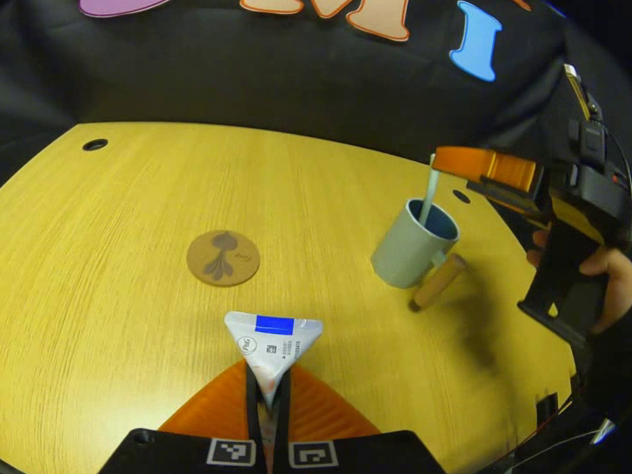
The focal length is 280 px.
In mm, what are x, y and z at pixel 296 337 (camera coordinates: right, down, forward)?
(-8, 54, 124)

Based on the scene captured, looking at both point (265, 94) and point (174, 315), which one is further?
point (265, 94)

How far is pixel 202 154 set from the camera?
1.378 feet

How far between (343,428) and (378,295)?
0.215 metres

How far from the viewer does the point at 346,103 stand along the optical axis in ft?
1.813

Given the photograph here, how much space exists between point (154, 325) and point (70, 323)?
0.274 feet

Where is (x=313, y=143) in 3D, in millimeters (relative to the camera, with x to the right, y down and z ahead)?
(0, -224, 556)

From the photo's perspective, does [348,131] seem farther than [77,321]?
Yes

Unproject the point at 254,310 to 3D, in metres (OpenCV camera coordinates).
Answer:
(-0.054, 0.073, 0.233)

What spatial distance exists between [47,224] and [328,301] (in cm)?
35.8

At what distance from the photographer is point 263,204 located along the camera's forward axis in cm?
34.9

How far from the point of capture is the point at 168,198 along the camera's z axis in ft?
1.029

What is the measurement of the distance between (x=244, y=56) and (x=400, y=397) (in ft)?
2.084

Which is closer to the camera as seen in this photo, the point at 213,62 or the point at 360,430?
the point at 360,430

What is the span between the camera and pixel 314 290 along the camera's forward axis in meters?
0.269

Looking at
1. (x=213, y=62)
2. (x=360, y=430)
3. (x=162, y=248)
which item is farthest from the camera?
(x=213, y=62)

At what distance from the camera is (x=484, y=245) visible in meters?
0.448

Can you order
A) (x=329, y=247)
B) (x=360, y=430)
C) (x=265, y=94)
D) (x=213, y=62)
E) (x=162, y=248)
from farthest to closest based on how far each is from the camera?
(x=265, y=94)
(x=213, y=62)
(x=329, y=247)
(x=162, y=248)
(x=360, y=430)

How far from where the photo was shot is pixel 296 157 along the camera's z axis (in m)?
0.479

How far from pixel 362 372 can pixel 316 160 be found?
0.401m

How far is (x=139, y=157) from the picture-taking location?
375 millimetres

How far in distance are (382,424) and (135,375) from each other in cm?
20.7

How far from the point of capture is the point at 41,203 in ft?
0.797
